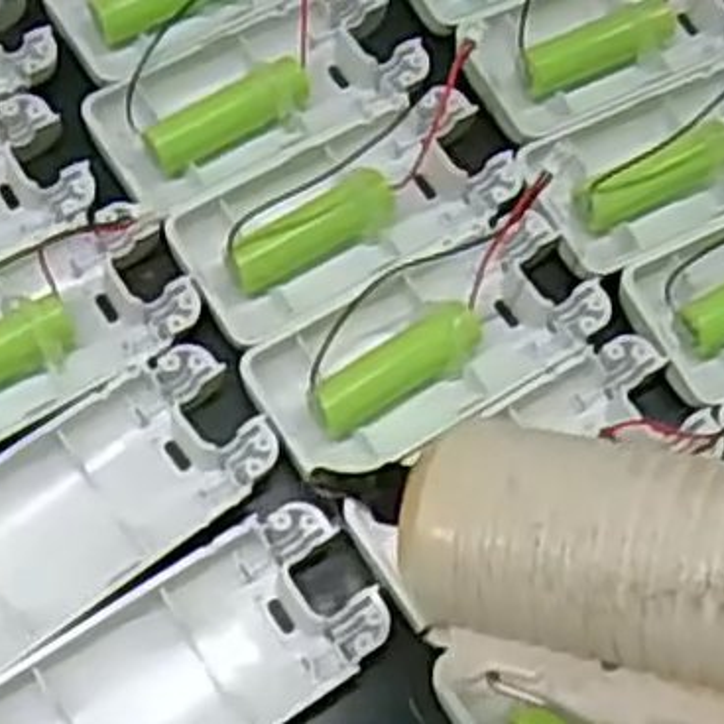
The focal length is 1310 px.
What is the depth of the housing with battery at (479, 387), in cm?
34.4
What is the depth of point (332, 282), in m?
0.355
